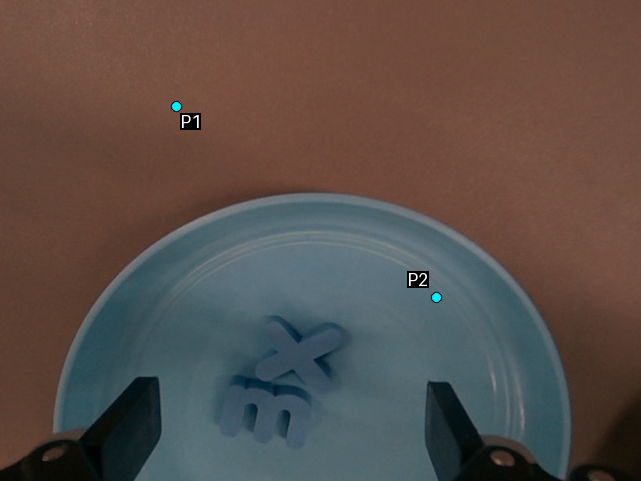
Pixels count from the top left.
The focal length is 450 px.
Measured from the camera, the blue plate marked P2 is 185 mm away.
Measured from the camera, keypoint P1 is 177 mm away.
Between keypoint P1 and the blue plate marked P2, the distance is 129 mm.
